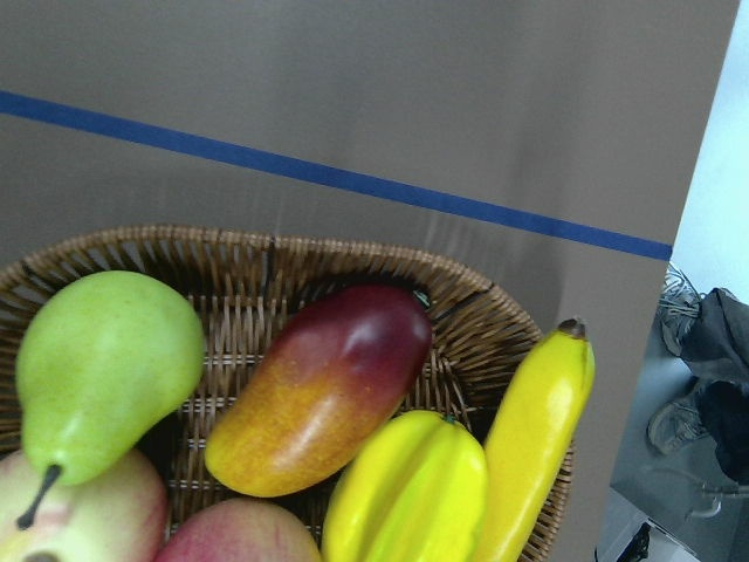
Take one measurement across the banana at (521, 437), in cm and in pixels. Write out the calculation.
Real size ≈ 3.4 cm
Endpoints: (492, 426), (563, 455)
Apparent size = √((563 - 492)² + (455 - 426)²) = 77 px
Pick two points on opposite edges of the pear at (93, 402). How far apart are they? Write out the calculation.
Real size ≈ 6.4 cm
Endpoints: (28, 329), (132, 446)
Apparent size = √((132 - 28)² + (446 - 329)²) = 157 px
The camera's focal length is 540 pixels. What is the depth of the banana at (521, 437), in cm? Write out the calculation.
Depth = focal length · real size / apparent size = 540 · 3.4 / 77 = 23.8 cm
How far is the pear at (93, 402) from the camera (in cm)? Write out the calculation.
Depth = focal length · real size / apparent size = 540 · 6.4 / 157 = 22.0 cm
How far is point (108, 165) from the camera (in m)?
0.27
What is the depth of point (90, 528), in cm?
21.1
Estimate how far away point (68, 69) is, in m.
0.26
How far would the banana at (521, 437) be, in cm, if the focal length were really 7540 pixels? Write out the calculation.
Depth = focal length · real size / apparent size = 7540 · 3.4 / 77 = 332.9 cm
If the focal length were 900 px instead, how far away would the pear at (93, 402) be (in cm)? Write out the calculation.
Depth = focal length · real size / apparent size = 900 · 6.4 / 157 = 36.7 cm
